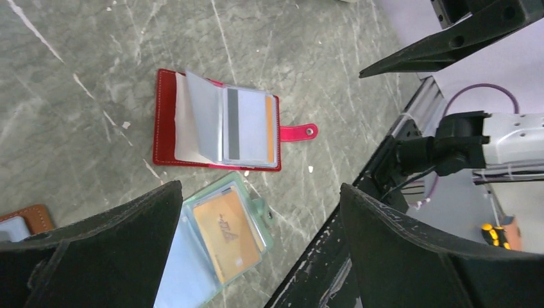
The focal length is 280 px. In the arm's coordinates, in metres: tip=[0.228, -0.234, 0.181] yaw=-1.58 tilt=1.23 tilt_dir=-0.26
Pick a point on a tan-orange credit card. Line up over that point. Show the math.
Tan-orange credit card: pixel (220, 214)
Where the gripper would land: (173, 207)
Offset right in the image ≈ 0.049 m
Offset up in the image ≈ -0.006 m
Image right, in the arm's axes = (cos(yaw), sin(yaw)) = (cos(-1.58), sin(-1.58)) = (-0.009, -1.000)
Image up, in the arm's axes = (-sin(yaw), cos(yaw)) = (1.000, -0.009)
Move = offset right · image right + offset up · image up = 0.049 · (-0.009, -1.000) + (-0.006) · (1.000, -0.009) = (-0.006, -0.049) m
New position = tip + move = (0.228, -0.234) + (-0.006, -0.049) = (0.222, -0.283) m
Length of the move = √((-0.006)² + (-0.049)²) = 0.049 m
Lined up to begin with (within 0.02 m)? 0.049 ≥ 0.02, so no
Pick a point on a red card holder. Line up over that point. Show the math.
Red card holder: pixel (291, 134)
Where the gripper would land: (173, 207)
Offset right in the image ≈ 0.146 m
Offset up in the image ≈ 0.106 m
Image right, in the arm's axes = (cos(yaw), sin(yaw)) = (cos(-1.58), sin(-1.58)) = (-0.009, -1.000)
Image up, in the arm's axes = (-sin(yaw), cos(yaw)) = (1.000, -0.009)
Move = offset right · image right + offset up · image up = 0.146 · (-0.009, -1.000) + 0.106 · (1.000, -0.009) = (0.105, -0.147) m
New position = tip + move = (0.228, -0.234) + (0.105, -0.147) = (0.333, -0.381) m
Length of the move = √(0.105² + (-0.147)²) = 0.181 m
Lined up to begin with (within 0.02 m)? 0.181 ≥ 0.02, so no
